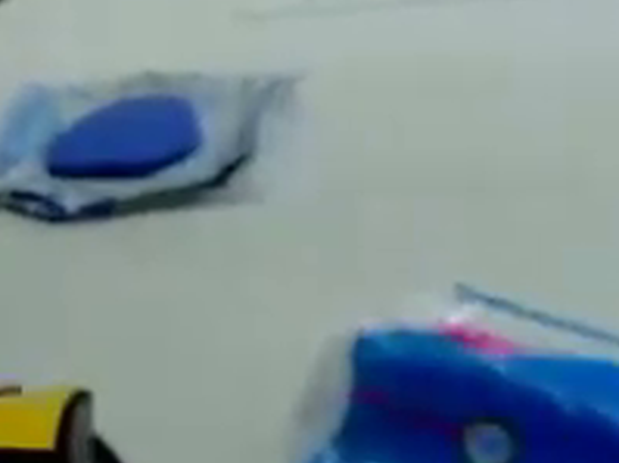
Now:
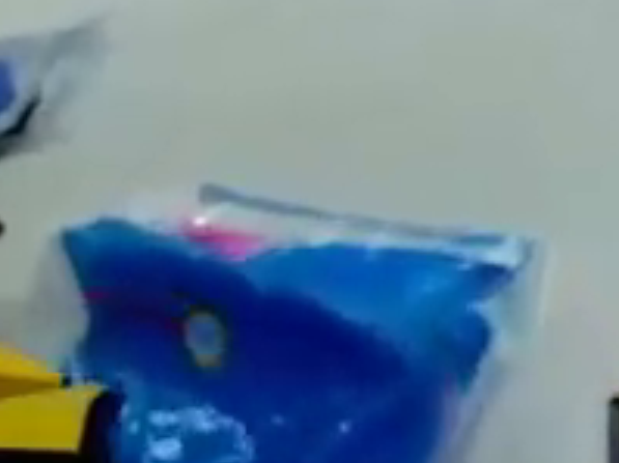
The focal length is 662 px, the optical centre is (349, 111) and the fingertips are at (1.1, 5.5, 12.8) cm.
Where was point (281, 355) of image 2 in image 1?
out of view
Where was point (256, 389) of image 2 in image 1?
out of view
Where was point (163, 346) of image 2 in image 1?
[437, 449]
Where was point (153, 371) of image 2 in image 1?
out of view
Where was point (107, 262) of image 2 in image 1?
[395, 368]
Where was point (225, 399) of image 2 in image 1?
out of view
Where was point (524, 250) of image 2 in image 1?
out of view
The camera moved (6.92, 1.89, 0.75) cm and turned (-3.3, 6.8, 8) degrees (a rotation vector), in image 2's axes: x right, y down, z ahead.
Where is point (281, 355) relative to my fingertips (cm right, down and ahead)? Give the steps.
Match in image 1: out of view, so can't triangulate
Depth by eye ≈ 15.8 cm
Right of the camera ≈ -1.7 cm
Down from the camera ≈ 6.2 cm
From the fingertips = (right, down, depth) - fingertips = (-1.7, 6.2, 15.8) - (1.1, 5.5, 12.8) = (-2.8, 0.7, 3.0) cm
Between the fingers? no
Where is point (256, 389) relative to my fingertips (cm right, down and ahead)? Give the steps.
Match in image 1: out of view, so can't triangulate
Depth by eye ≈ 15.8 cm
Right of the camera ≈ -2.4 cm
Down from the camera ≈ 7.2 cm
From the fingertips = (right, down, depth) - fingertips = (-2.4, 7.2, 15.8) - (1.1, 5.5, 12.8) = (-3.5, 1.7, 3.0) cm
Between the fingers? no
